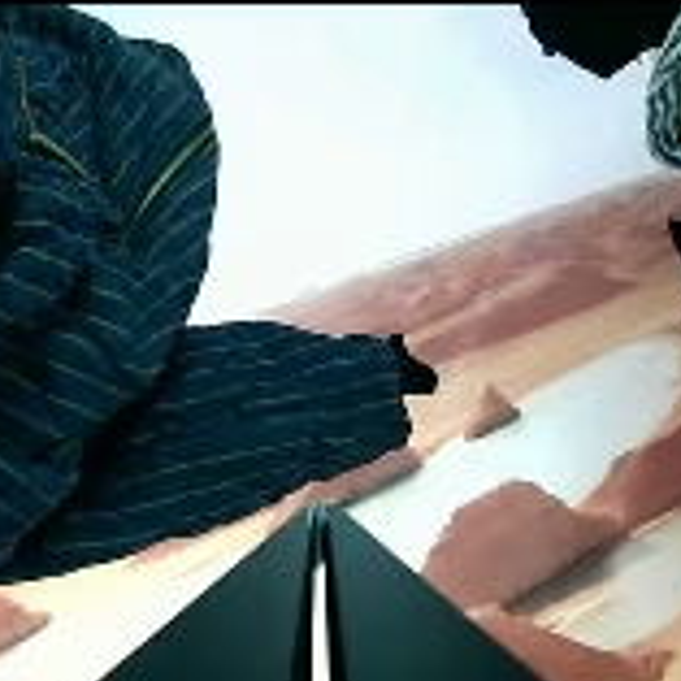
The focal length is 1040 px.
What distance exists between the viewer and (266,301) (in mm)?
749

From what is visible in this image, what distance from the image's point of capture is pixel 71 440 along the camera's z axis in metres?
0.518

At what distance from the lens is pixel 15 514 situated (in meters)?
0.480

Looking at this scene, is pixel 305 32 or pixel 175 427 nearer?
pixel 175 427

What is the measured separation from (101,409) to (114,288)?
0.063 m

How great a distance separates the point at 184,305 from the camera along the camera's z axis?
61.9cm

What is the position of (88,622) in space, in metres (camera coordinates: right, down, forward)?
(-0.143, 0.161, 0.581)

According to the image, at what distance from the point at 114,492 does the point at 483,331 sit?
31.7 cm

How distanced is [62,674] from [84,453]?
0.428 ft

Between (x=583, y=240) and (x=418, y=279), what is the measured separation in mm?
147

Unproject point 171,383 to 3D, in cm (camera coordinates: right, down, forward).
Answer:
(-9.6, 2.5, 59.0)

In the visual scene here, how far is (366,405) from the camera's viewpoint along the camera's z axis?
0.616m

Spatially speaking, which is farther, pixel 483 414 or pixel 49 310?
pixel 483 414

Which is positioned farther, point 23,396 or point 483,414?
point 483,414

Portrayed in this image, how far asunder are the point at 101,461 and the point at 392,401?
0.577 ft

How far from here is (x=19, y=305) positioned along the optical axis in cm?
46.4

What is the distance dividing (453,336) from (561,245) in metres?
0.138

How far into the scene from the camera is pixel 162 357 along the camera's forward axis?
580mm

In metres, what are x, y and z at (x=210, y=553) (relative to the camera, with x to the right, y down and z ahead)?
(-0.078, 0.128, 0.622)

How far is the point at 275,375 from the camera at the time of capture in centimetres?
60.6

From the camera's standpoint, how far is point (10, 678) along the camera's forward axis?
55.6cm
